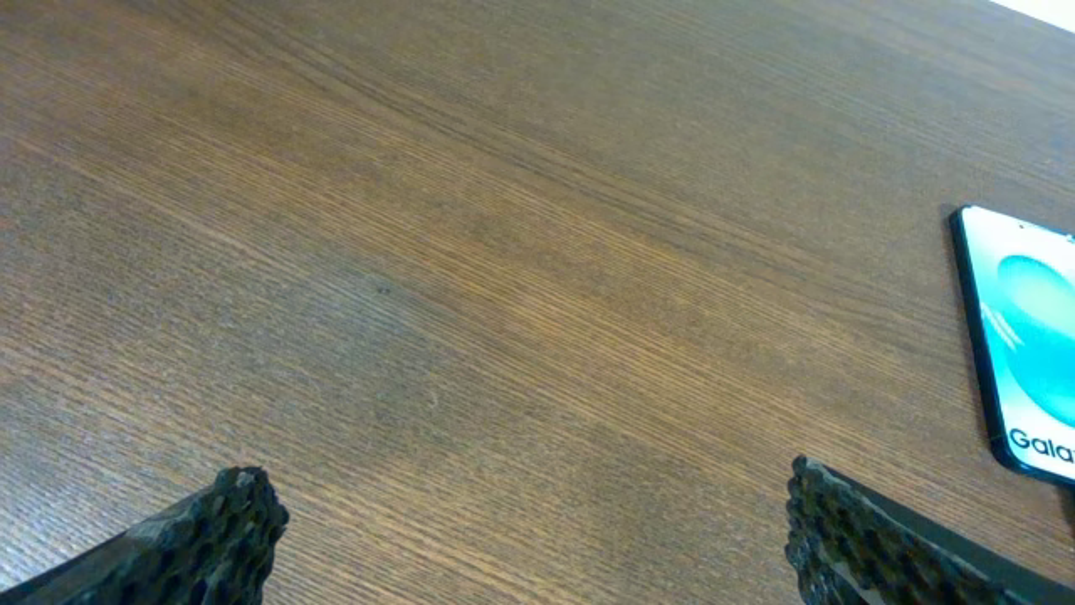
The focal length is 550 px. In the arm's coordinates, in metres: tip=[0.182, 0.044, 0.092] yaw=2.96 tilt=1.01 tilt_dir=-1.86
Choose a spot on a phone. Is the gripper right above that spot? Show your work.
Phone: at (1013, 254)
Going straight down, the gripper lands at: (483, 560)
Gap right in the image ≈ 0.278 m
Gap up in the image ≈ 0.156 m
Image right, in the arm's axes = (cos(yaw), sin(yaw)) = (cos(2.96), sin(2.96)) = (-0.984, 0.181)
Image up, in the arm's axes = (-sin(yaw), cos(yaw)) = (-0.181, -0.984)
Move = gap right · image right + gap up · image up = 0.278 · (-0.984, 0.181) + 0.156 · (-0.181, -0.984) = (-0.302, -0.103) m
Target = tip + move = (0.182, 0.044) + (-0.302, -0.103) = (-0.120, -0.059) m
Distance to move = √((-0.302)² + (-0.103)²) = 0.319 m
Lined up (within 0.02 m)? 0.319 ≥ 0.02, so no
